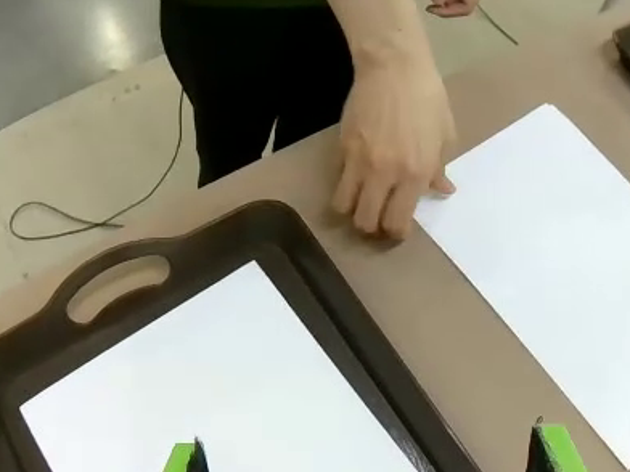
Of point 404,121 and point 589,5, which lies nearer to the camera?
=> point 404,121
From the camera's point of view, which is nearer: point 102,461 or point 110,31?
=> point 102,461
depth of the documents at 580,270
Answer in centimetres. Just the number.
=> 46.5
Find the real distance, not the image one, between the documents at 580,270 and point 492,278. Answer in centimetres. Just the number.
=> 8.6
